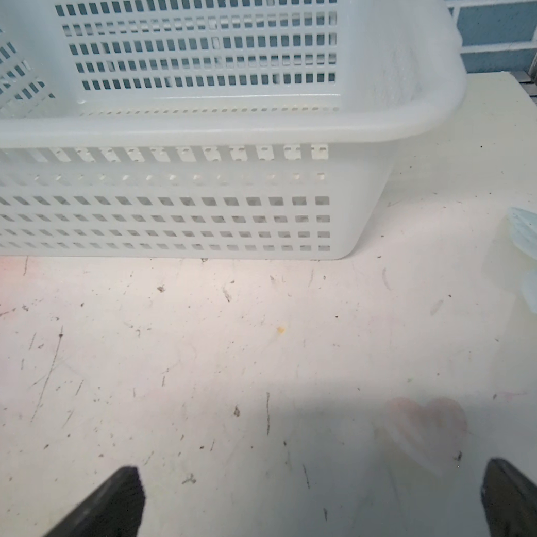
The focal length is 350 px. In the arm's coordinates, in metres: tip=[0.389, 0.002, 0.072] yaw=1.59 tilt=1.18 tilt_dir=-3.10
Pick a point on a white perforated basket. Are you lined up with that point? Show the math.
White perforated basket: pixel (59, 162)
Spot straight below the gripper: (313, 520)
Error right in the image ≈ -0.109 m
Error up in the image ≈ 0.118 m
Image right, in the arm's axes = (cos(yaw), sin(yaw)) = (cos(1.59), sin(1.59)) = (-0.019, 1.000)
Image up, in the arm's axes = (-sin(yaw), cos(yaw)) = (-1.000, -0.019)
Move = error right · image right + error up · image up = -0.109 · (-0.019, 1.000) + 0.118 · (-1.000, -0.019) = (-0.116, -0.111) m
Target = tip + move = (0.389, 0.002) + (-0.116, -0.111) = (0.273, -0.109) m
Distance to move = √((-0.116)² + (-0.111)²) = 0.161 m
Lined up (within 0.02 m)? 0.161 ≥ 0.02, so no
